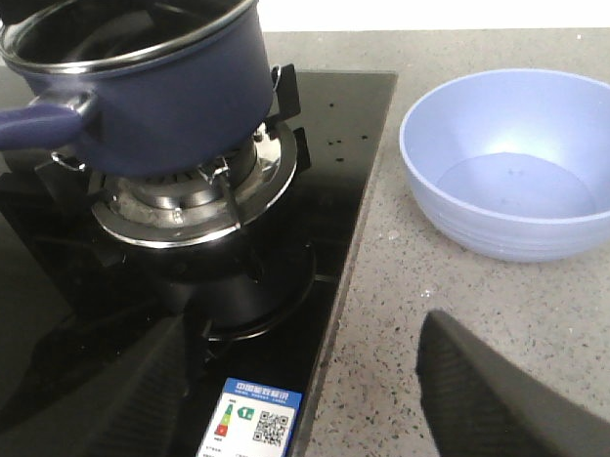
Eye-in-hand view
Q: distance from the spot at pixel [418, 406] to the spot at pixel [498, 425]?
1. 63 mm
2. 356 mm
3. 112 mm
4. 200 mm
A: 4
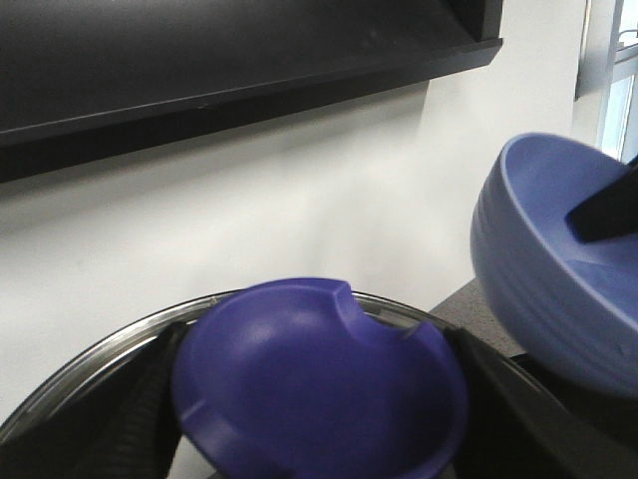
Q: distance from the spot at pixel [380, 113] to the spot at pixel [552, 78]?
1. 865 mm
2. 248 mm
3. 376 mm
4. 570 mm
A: 3
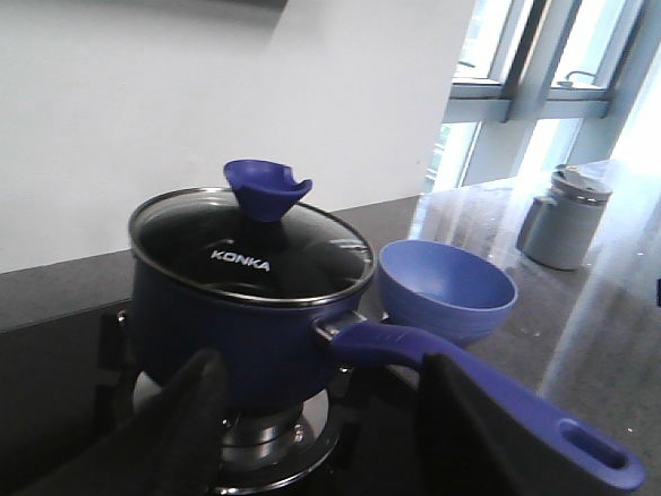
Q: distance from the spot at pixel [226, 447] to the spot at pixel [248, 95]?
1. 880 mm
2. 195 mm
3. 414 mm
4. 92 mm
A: 3
